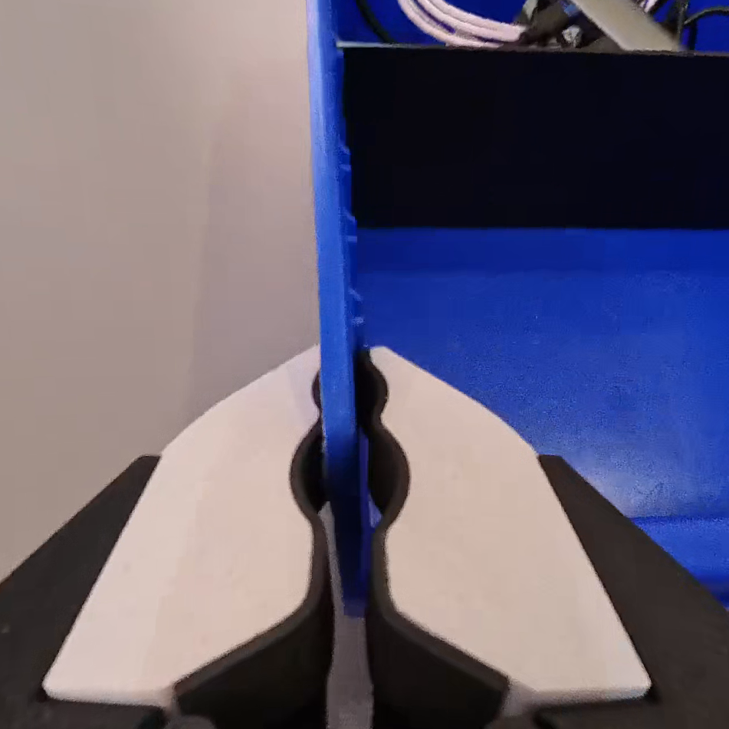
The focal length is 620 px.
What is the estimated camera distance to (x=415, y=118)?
8.07 inches

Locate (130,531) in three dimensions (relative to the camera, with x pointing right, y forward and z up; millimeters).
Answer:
(-31, 80, -22)

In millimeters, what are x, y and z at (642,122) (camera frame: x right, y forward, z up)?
(91, 210, 79)

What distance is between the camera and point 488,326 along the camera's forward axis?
0.229 meters

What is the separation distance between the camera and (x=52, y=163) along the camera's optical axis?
276 mm

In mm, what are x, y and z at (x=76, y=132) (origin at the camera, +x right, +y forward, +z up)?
(-131, 286, 104)

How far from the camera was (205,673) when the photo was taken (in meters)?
0.062

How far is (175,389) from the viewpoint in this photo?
220mm

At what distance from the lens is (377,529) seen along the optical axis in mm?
85

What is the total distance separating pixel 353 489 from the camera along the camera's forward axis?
11.3 cm

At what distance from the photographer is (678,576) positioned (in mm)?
74

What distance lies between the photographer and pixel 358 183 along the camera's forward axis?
22.7 cm
